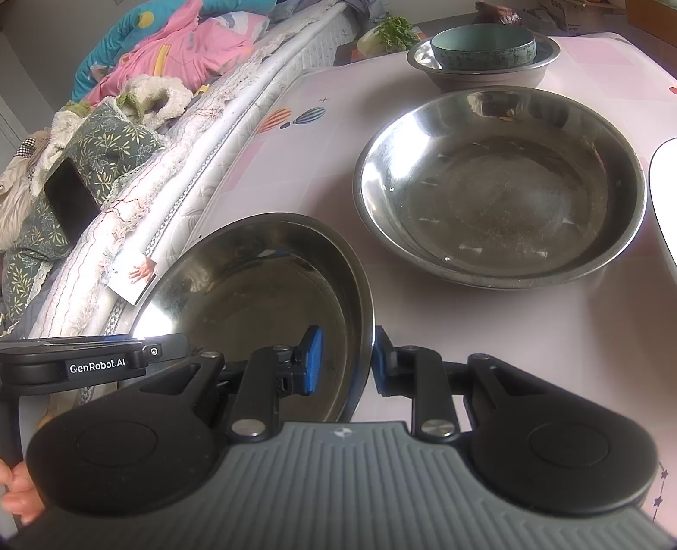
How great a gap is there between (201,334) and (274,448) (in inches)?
6.81

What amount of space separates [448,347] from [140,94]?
73.8 centimetres

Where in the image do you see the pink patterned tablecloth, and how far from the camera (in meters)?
(490, 340), 0.153 meters

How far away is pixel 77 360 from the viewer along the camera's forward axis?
11.6cm

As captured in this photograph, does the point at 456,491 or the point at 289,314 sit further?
the point at 289,314

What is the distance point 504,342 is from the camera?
15.0 cm

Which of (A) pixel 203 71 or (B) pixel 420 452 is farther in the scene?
(A) pixel 203 71

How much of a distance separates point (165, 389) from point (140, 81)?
0.746 m

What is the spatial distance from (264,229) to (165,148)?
1.143ft

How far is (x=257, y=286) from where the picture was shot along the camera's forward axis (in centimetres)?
20.5

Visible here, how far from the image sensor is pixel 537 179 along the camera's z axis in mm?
190

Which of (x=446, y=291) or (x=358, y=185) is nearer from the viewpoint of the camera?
(x=446, y=291)

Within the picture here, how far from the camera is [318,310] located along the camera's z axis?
175mm

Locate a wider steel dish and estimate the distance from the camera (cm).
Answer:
[503, 189], 19.9 cm

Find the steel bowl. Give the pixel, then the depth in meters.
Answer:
(261, 288), 0.203 meters

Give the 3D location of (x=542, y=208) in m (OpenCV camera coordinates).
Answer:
(0.133, -0.042, 0.178)

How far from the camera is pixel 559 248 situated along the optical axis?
0.521 ft

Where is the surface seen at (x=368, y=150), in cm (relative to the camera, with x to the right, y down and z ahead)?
(2.2, -9.2, 22.5)

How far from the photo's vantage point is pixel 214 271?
0.214 metres

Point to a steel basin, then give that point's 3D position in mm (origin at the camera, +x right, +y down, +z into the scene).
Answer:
(481,75), at (124, -171, 220)

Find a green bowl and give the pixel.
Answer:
[483, 47]

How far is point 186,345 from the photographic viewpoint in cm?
18.5
